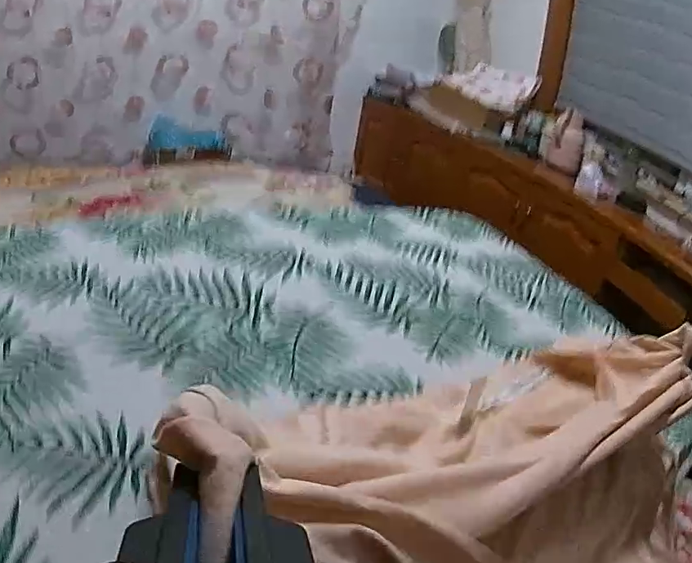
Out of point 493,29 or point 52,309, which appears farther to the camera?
point 493,29

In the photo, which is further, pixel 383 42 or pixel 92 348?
pixel 383 42

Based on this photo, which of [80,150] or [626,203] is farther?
[80,150]

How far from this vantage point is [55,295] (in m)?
0.356

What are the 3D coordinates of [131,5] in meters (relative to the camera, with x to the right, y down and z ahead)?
(-0.790, -1.186, 1.731)

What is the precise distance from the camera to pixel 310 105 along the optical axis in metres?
2.297

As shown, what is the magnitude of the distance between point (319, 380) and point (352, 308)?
0.354 ft

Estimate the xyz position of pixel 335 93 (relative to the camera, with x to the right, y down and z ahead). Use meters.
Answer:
(-0.013, -0.920, 2.361)

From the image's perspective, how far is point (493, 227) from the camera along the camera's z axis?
5.996ft

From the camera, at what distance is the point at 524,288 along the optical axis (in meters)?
0.582

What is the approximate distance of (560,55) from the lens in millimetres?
1921

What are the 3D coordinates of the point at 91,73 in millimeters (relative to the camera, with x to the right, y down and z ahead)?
(-984, -907, 1777)

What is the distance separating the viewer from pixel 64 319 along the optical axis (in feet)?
1.090

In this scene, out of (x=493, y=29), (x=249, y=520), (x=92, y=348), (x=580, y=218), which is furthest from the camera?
(x=493, y=29)

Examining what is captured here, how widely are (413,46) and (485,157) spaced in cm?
94.5

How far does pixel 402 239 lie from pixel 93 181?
106.4 cm

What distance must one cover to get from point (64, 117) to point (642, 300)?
87.00 inches

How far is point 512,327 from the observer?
1.605 ft

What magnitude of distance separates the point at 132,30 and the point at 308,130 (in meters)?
0.934

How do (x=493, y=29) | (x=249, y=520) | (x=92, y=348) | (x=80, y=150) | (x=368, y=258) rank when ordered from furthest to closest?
1. (x=493, y=29)
2. (x=80, y=150)
3. (x=368, y=258)
4. (x=92, y=348)
5. (x=249, y=520)

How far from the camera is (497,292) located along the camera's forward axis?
1.807 feet

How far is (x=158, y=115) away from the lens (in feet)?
6.591

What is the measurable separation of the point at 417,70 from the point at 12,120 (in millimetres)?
1950
